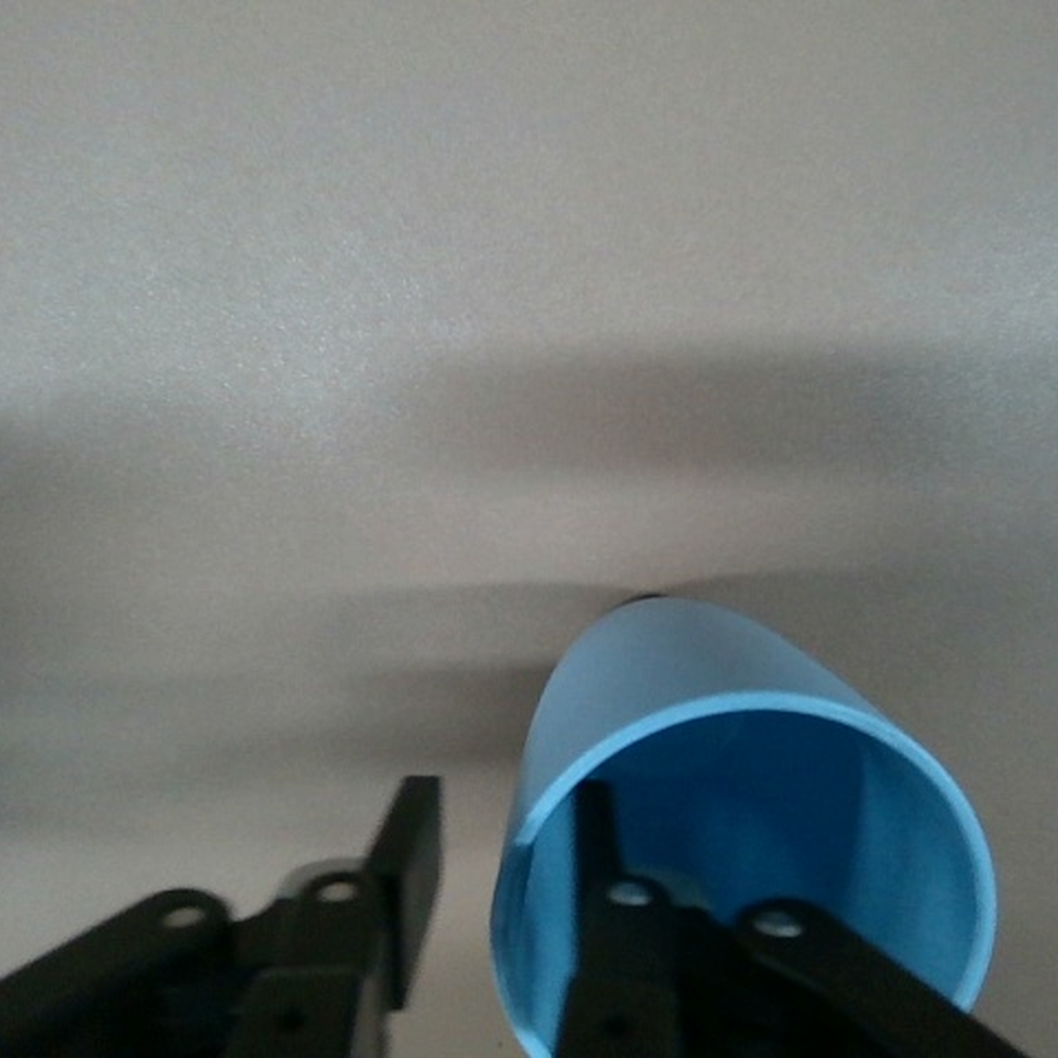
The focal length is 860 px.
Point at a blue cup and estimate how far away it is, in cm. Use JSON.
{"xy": [763, 783], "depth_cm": 21.5}
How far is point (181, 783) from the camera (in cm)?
23.7
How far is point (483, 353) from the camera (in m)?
0.216
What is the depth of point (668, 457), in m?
0.222
